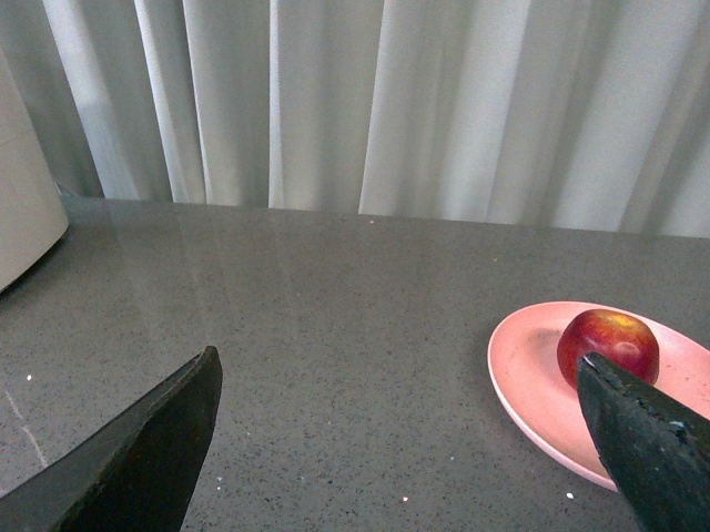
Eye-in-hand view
What's the depth of the apple in this frame? Roughly is fine. Answer in a sentence. Answer: Its depth is about 374 mm.
Depth reading at the spot at (284, 26)? Roughly is fine. Tell me briefly. Answer: Maybe 573 mm.
Is distance camera to the spot at (298, 226) smaller than 1000 mm? Answer: Yes.
